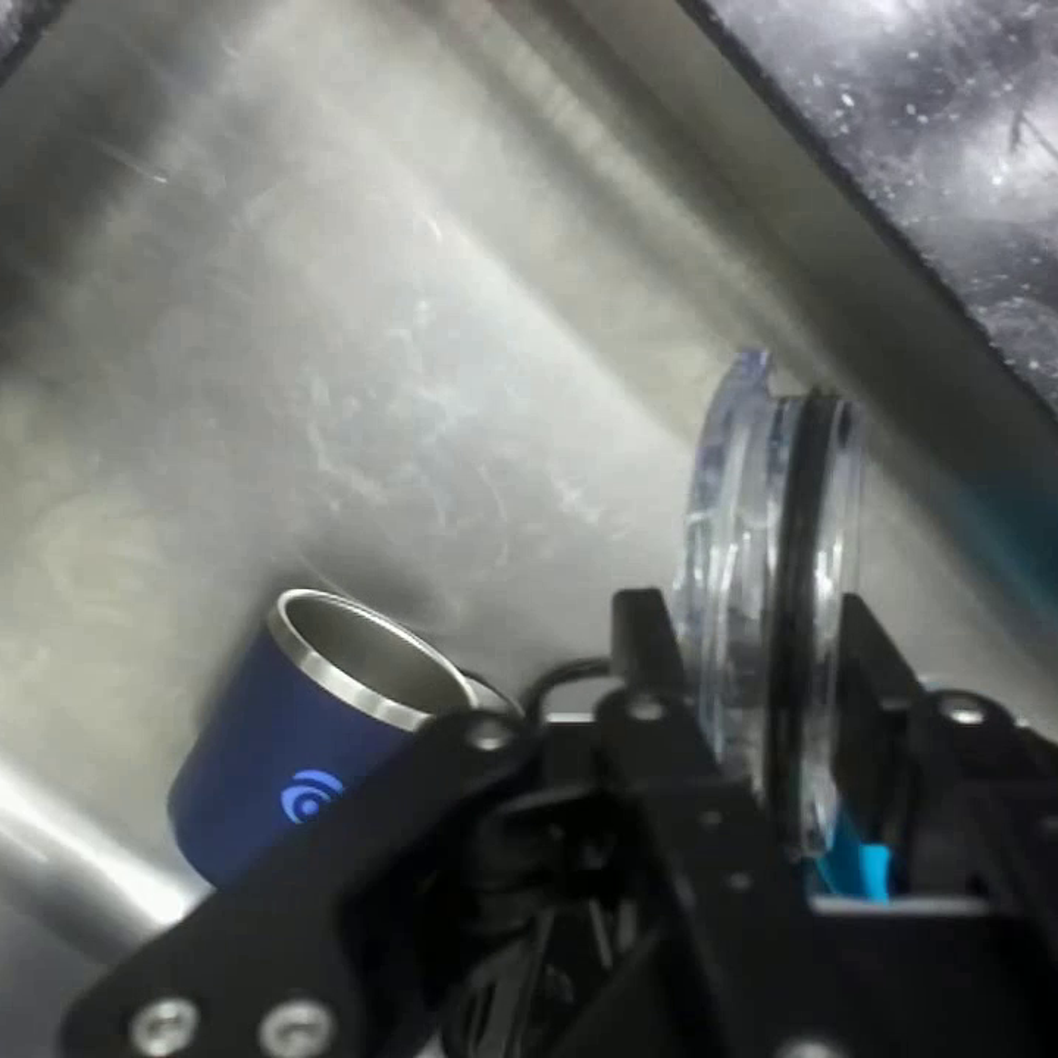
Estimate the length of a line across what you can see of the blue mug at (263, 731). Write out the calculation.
Physical span ≈ 11.3 cm
Edges: (169, 799), (406, 630)
Span in pixels = sqrt((406 - 169)^2 + (799 - 630)^2) = 291 px
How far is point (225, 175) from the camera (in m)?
0.397
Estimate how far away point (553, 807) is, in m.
0.118
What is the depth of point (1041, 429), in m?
0.336
